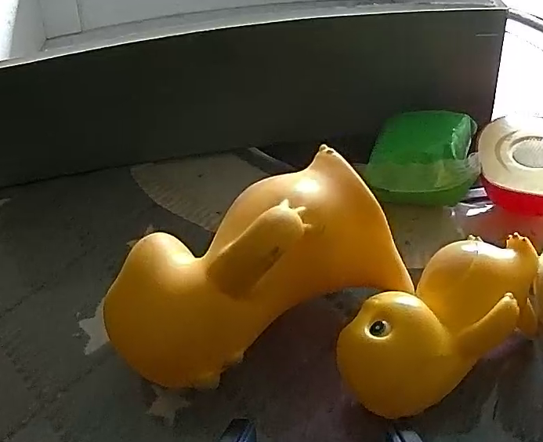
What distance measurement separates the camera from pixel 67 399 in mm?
166

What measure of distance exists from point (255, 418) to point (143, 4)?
32.6 centimetres

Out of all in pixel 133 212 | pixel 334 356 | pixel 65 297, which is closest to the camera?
pixel 334 356

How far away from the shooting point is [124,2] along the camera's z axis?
15.25 inches

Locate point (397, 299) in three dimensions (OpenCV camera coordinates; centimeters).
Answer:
(3.2, 2.0, 14.7)

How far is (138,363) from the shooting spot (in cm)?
15.4

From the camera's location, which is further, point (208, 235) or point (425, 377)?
point (208, 235)

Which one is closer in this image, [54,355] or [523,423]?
[523,423]

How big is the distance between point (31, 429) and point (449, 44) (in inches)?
8.83

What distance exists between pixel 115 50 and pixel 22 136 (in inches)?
2.48

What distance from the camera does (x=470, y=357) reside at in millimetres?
145

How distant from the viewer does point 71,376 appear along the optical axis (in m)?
0.17

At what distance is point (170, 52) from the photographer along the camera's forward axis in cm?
23.4

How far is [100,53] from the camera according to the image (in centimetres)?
23.1

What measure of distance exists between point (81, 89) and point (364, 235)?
5.86 inches

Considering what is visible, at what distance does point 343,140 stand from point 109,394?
0.16m

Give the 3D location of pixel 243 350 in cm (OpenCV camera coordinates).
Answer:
(-0.8, 3.6, 15.9)

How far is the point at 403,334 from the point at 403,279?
28 mm

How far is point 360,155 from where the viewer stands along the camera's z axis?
0.837 feet

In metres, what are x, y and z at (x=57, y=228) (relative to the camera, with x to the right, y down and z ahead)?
(-0.088, 0.001, 0.228)

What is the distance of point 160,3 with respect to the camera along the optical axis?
0.39 metres

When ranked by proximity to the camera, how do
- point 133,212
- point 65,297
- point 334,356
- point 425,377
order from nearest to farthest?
point 425,377, point 334,356, point 65,297, point 133,212

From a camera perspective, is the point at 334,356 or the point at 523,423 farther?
the point at 334,356
